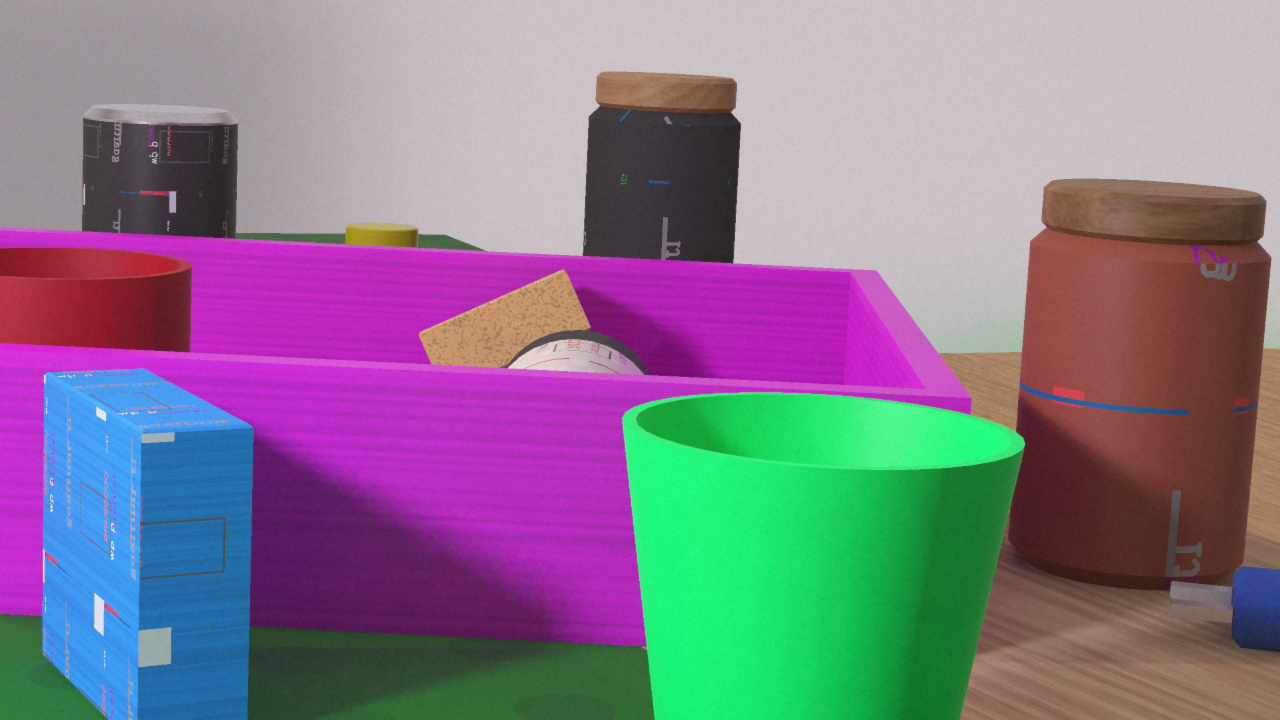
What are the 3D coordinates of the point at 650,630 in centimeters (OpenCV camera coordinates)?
(0.2, 6.0, 50.0)

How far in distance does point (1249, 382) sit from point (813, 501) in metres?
0.31

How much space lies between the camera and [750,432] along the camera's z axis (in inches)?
21.31

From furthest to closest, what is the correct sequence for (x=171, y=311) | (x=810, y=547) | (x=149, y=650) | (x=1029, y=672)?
(x=171, y=311) → (x=1029, y=672) → (x=149, y=650) → (x=810, y=547)

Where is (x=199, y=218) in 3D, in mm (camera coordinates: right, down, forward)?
(-188, -61, 969)

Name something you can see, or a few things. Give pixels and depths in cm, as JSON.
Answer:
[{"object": "box", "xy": [506, 324], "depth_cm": 82.2}]

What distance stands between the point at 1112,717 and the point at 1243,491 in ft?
0.54

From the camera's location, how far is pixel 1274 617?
654 millimetres

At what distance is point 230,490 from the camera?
531mm

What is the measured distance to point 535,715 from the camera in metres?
0.57

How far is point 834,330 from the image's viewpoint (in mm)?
911

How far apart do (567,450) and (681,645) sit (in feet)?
0.48

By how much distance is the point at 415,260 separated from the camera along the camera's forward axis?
0.91m

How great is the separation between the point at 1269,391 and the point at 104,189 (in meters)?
5.00

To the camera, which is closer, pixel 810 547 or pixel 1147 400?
pixel 810 547

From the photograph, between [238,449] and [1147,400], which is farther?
[1147,400]

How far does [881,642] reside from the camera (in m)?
0.47

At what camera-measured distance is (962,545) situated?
1.560ft
